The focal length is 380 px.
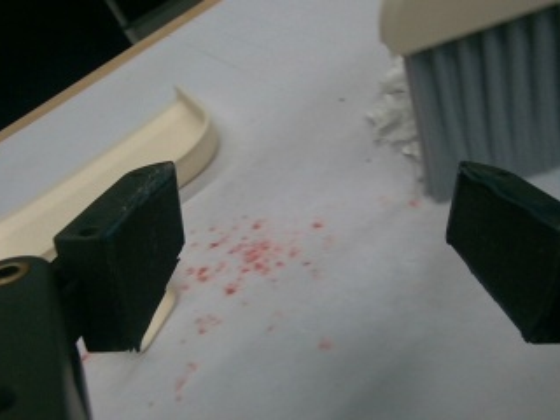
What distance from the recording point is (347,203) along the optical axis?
185mm

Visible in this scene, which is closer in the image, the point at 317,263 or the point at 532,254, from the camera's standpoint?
the point at 532,254

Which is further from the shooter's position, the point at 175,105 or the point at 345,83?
the point at 175,105

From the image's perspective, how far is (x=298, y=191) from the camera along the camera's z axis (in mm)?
202

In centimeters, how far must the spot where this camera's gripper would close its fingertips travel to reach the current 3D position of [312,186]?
9.4

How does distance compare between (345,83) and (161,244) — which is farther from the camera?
(345,83)

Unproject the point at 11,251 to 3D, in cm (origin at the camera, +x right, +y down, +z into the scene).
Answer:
(-17.7, 2.7, 25.6)

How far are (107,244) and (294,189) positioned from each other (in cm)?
13.8

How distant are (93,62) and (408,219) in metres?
1.750

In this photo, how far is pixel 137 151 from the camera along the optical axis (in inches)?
11.11

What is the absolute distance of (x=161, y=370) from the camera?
0.163 meters

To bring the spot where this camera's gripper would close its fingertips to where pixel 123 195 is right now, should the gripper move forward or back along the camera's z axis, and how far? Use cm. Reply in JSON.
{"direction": "back", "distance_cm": 1.7}

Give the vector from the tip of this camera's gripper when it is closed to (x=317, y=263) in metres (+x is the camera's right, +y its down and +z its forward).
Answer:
(0.008, 0.028, 0.062)

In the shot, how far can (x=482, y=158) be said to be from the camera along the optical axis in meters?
0.160

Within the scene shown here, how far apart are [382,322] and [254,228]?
3.20 inches

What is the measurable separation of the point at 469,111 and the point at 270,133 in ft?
0.405

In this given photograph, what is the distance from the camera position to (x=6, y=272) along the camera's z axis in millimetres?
73

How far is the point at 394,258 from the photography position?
6.22 inches

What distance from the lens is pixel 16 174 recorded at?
1.084 ft

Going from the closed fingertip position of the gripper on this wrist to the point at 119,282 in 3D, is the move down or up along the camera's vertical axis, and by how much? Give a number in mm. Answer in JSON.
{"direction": "down", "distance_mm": 19}

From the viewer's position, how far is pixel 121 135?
0.310m

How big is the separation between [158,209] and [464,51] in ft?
0.413

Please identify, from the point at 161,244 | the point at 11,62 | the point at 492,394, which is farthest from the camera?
the point at 11,62

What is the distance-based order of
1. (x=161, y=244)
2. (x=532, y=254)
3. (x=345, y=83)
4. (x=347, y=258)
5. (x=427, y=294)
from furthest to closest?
1. (x=345, y=83)
2. (x=347, y=258)
3. (x=427, y=294)
4. (x=161, y=244)
5. (x=532, y=254)

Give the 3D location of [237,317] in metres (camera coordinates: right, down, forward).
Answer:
(-0.019, 0.047, 0.167)

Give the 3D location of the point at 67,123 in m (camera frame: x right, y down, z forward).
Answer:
(-0.198, -0.081, 0.362)

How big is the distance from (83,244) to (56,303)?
0.012m
